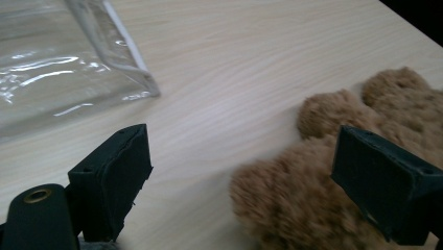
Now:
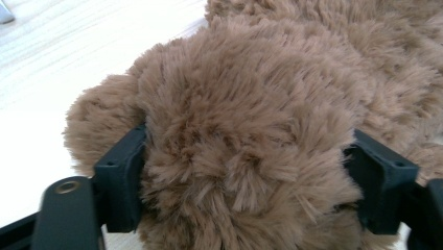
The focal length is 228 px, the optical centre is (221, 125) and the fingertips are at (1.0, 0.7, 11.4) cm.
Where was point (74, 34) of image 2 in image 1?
[198, 110]
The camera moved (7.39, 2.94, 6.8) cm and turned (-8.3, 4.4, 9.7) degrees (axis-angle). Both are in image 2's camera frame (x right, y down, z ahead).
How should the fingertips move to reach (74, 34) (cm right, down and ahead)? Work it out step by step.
Same point in image 1: (198, 110)
Lens distortion: small
With the camera's turn undone = (198, 110) rotated by (8.3, -4.4, -9.7) degrees = (174, 82)
Disparity in x = 174 - 74 = 100 px
Pixels from centre = 174 - 221 = -47 px
Depth = (focal length * move right - pixels from centre * move ahead) / disparity = (228 * 7.39 - (-47) * 6.8) / 100 = (1684.92 - (-319.6)) / 100 = 2004.52 / 100 = 20.0 cm
Right of the camera: about -13.1 cm
Down from the camera: about -8.1 cm
Offset = (right, down, depth) - fingertips = (-13.1, -8.1, 20.0) - (1.0, 0.7, 11.4) = (-14.1, -8.8, 8.6) cm
If I closed now, would that point be between the fingertips? no
